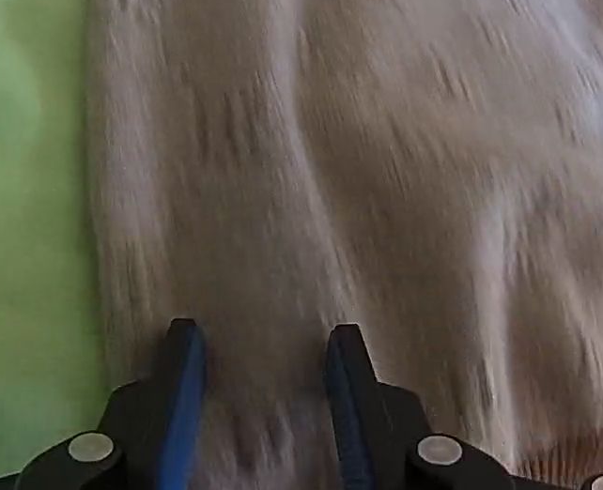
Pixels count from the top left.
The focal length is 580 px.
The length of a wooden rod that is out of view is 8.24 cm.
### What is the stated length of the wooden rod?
8.24 cm

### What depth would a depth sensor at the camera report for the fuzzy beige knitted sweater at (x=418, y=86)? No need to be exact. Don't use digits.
Eighteen centimetres

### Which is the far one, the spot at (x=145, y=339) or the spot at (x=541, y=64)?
The spot at (x=541, y=64)

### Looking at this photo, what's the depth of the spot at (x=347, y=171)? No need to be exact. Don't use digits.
Fifteen centimetres

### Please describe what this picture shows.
A pair of black gripper fingers with blue inner surfaces is positioned over a rumpled greyish-brown fabric, with a bright green surface visible on the left.

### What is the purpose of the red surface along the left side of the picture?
The surface there is green, not red.

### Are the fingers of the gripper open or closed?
The gripper fingers are open, with a gap between them.

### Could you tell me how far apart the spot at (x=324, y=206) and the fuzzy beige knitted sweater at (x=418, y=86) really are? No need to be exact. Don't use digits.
Six centimetres

